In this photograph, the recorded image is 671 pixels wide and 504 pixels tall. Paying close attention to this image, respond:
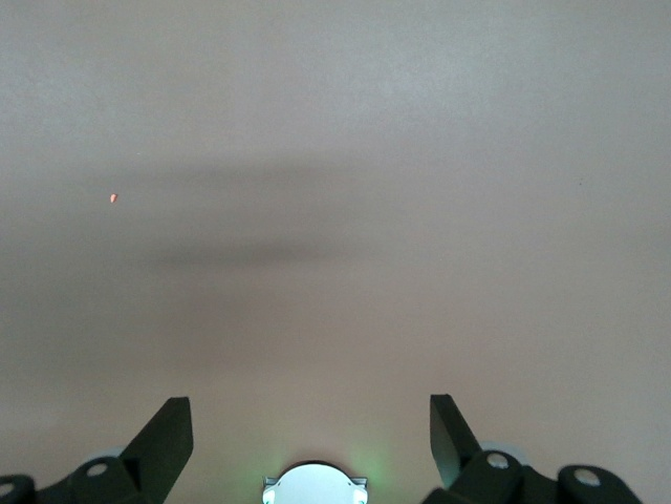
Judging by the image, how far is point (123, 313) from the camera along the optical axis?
0.626m

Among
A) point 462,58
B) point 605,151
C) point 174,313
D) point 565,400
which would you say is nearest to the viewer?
point 462,58

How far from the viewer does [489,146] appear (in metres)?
0.541

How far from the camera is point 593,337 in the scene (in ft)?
2.062

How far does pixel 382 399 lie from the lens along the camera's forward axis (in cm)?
66.9

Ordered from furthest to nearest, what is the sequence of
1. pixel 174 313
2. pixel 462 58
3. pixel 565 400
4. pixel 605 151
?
pixel 565 400 > pixel 174 313 > pixel 605 151 > pixel 462 58

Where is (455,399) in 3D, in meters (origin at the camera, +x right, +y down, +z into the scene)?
(0.194, 0.241, 0.668)

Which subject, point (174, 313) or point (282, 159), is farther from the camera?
point (174, 313)

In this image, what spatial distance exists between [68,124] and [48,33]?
10.9 centimetres

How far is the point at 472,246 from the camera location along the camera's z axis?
0.585 meters

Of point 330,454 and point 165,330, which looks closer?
point 165,330

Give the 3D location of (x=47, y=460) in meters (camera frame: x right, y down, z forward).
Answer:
(-0.521, 0.370, 0.721)

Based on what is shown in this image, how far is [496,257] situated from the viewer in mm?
590

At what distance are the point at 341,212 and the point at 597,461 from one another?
0.630m

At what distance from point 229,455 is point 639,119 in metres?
0.813

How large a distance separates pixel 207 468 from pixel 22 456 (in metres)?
0.328

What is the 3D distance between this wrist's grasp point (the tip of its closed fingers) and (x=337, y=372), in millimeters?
507

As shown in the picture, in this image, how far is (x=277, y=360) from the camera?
2.127 ft

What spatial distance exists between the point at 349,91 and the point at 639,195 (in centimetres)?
42.5

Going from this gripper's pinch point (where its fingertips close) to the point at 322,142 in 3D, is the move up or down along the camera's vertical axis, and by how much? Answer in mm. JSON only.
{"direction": "up", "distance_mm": 209}

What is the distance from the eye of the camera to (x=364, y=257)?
0.593 meters

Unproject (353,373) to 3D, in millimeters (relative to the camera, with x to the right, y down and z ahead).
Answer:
(25, 193, 654)

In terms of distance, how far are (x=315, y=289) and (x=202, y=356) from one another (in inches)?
8.54

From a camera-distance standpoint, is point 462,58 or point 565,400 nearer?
point 462,58

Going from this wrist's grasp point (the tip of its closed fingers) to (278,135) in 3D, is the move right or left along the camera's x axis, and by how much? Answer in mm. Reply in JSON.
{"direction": "left", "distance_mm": 69}

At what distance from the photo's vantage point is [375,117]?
0.532 m

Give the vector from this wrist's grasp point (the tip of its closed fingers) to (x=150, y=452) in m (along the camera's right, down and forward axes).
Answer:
(-0.044, -0.002, -0.047)
